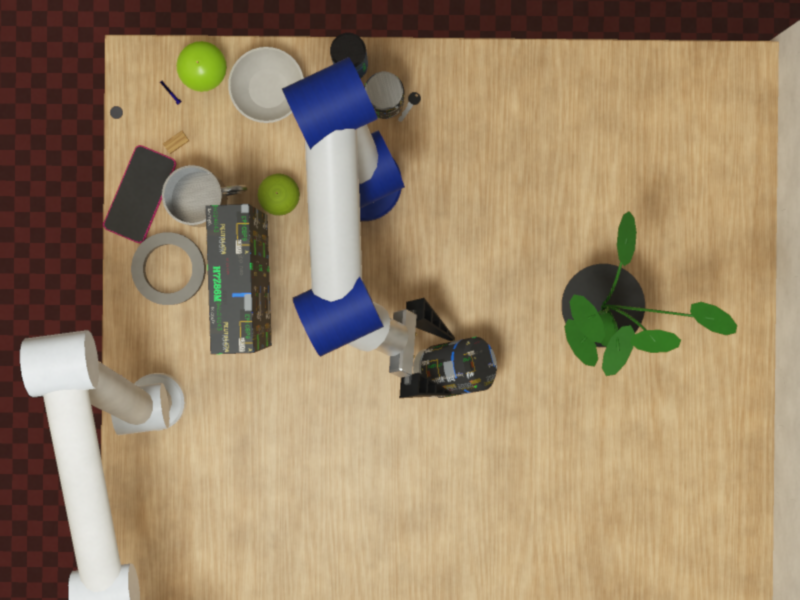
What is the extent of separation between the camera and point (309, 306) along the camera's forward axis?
1.913 meters

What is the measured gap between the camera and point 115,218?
2213mm

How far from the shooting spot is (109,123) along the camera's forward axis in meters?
2.220

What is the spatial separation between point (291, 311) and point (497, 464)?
398mm

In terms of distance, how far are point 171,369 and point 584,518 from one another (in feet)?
2.234

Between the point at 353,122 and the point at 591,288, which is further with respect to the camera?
the point at 591,288

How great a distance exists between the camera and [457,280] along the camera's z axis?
2.221 metres

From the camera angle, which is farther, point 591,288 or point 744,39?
point 744,39

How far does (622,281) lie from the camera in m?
2.109

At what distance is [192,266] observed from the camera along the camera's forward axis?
2197 millimetres

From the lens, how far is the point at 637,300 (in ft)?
6.919

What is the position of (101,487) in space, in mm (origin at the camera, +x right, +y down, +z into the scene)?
(-350, 220, 1678)

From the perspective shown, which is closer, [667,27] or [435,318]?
[435,318]

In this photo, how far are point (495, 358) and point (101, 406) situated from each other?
609 millimetres

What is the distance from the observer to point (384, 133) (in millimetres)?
2220

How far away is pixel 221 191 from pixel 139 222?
0.156 metres

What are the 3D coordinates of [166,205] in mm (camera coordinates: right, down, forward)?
(-350, -142, 2148)
